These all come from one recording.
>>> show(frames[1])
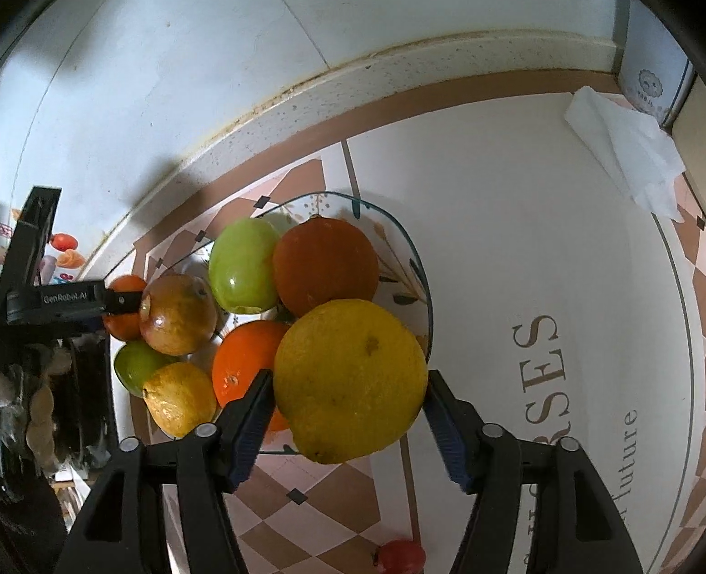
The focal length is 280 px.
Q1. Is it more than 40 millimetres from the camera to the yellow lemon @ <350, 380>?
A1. Yep

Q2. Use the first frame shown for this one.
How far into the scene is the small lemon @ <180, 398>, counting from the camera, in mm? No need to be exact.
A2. About 150 millimetres

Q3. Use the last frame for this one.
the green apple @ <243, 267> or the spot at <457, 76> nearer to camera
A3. The green apple @ <243, 267>

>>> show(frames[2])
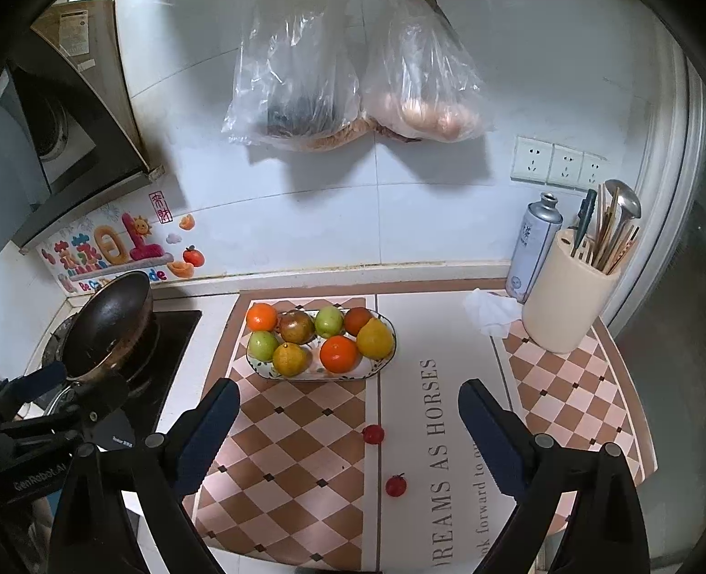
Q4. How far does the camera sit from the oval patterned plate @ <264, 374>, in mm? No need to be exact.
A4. About 459 millimetres

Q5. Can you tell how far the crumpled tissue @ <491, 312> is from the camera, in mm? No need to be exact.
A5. About 531 millimetres

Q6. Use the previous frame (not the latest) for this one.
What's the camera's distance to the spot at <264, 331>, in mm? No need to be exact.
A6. About 138 millimetres

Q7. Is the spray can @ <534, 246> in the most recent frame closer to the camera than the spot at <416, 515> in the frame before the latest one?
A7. Nope

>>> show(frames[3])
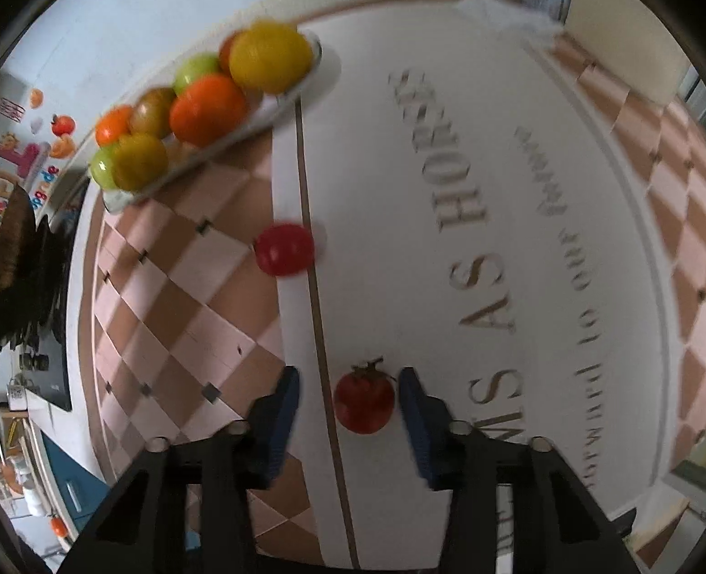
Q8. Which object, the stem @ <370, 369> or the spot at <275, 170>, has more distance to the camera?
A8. The spot at <275, 170>

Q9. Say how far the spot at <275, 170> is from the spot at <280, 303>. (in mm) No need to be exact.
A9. About 95 millimetres

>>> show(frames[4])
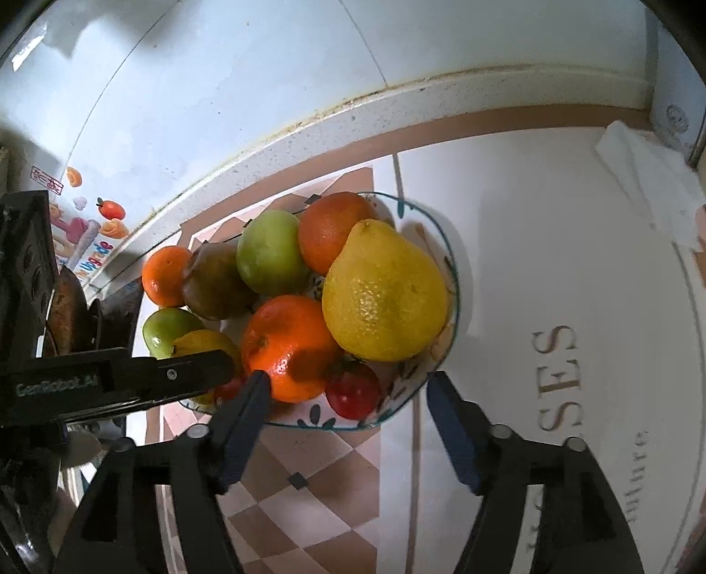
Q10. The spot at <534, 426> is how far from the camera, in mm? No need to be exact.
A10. About 119 millimetres

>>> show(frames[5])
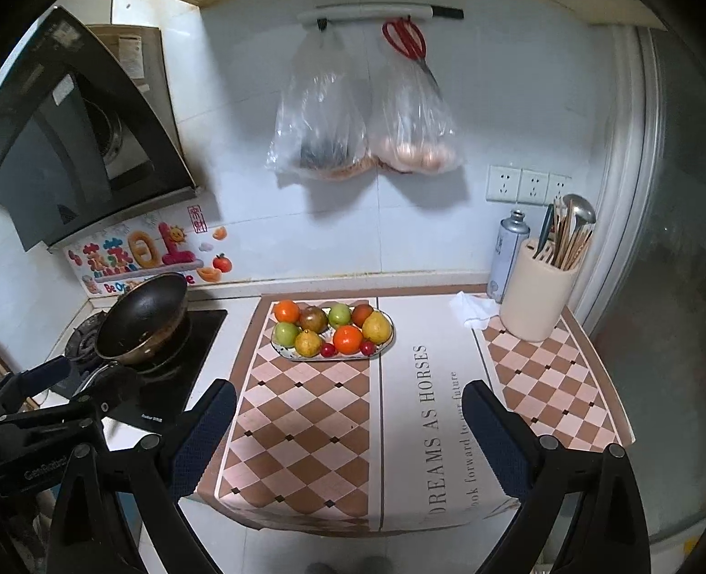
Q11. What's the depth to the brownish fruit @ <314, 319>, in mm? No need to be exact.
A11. About 617 millimetres

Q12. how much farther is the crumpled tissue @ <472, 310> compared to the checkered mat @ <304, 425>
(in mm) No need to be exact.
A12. About 192 millimetres

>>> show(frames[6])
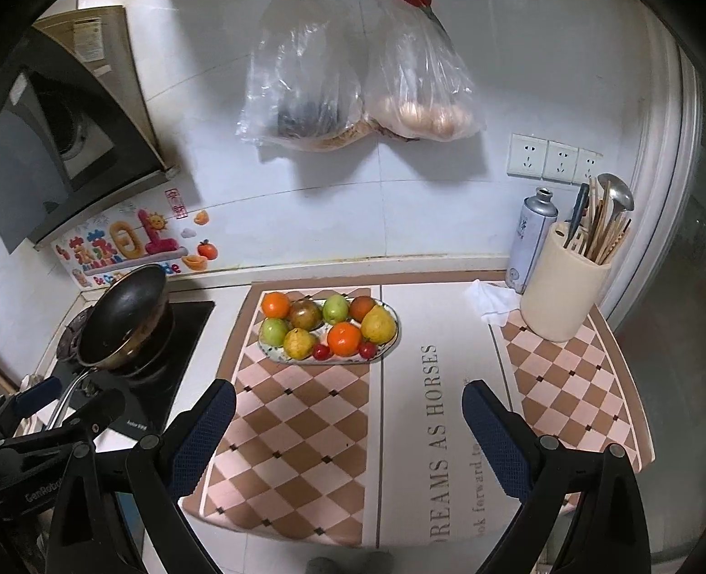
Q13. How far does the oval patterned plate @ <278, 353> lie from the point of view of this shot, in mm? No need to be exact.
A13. About 519 millimetres

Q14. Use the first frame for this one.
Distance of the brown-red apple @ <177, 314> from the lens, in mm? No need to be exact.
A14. About 167 millimetres

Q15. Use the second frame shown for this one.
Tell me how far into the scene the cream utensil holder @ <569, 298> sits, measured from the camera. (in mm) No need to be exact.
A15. About 374 millimetres

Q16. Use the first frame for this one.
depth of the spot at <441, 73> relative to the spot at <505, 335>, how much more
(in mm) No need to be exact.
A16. About 45 millimetres

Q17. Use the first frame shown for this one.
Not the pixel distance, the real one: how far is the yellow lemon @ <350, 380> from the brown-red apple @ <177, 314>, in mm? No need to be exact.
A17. About 148 millimetres

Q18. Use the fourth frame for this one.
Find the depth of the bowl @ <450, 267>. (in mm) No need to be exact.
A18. About 148 millimetres

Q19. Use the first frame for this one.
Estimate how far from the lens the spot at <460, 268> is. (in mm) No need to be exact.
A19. About 159 millimetres

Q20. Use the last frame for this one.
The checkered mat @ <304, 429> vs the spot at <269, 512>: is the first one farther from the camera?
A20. Yep

